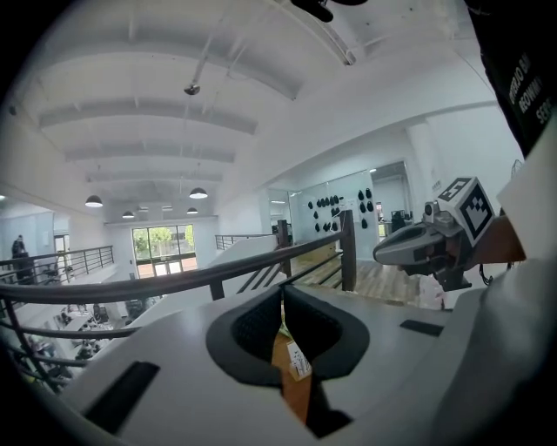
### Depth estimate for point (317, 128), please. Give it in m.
1.75

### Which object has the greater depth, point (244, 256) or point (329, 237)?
point (244, 256)

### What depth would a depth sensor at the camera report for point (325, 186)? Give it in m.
3.85

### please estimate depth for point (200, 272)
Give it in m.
0.53

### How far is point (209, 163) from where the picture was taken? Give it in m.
4.04

